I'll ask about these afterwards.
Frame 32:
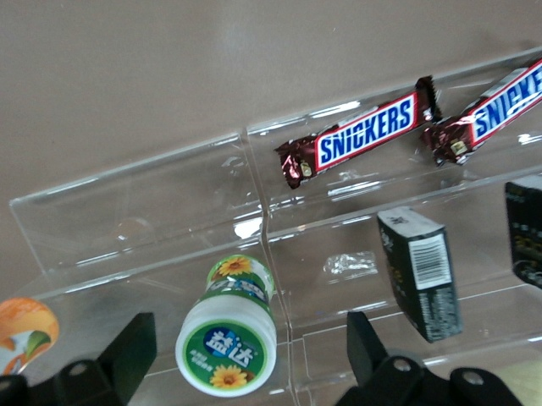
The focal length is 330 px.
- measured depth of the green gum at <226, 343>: 0.174 m
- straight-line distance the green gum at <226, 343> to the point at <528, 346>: 0.342 m
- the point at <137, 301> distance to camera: 0.354 m
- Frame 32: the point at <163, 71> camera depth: 0.306 m
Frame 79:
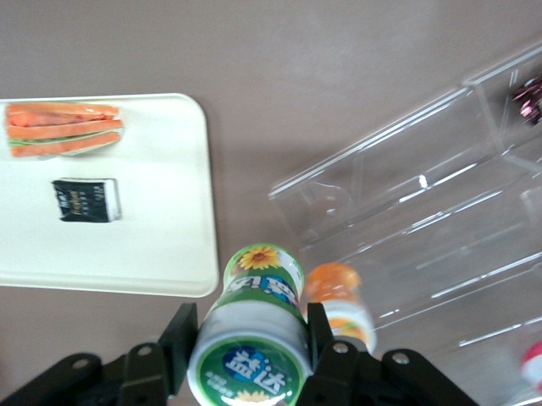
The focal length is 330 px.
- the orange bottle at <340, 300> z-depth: 0.255 m
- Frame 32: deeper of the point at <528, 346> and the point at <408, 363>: the point at <528, 346>
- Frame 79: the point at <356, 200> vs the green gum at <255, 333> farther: the point at <356, 200>
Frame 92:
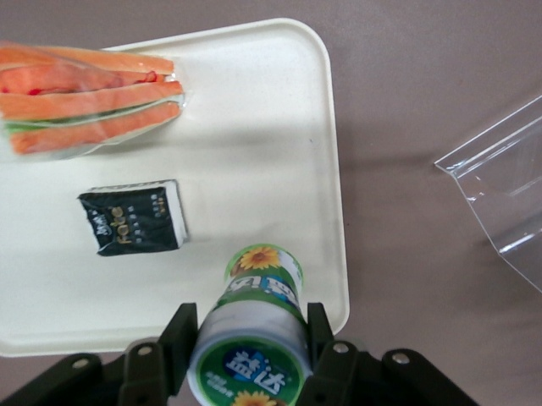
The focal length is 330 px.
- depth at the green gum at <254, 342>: 0.130 m
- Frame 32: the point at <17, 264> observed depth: 0.349 m
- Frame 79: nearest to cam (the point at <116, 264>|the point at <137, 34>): the point at <137, 34>
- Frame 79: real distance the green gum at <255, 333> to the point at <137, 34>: 0.376 m
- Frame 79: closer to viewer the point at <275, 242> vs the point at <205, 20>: the point at <205, 20>
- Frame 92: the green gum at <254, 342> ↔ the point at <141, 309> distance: 0.229 m
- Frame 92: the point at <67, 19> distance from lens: 0.239 m
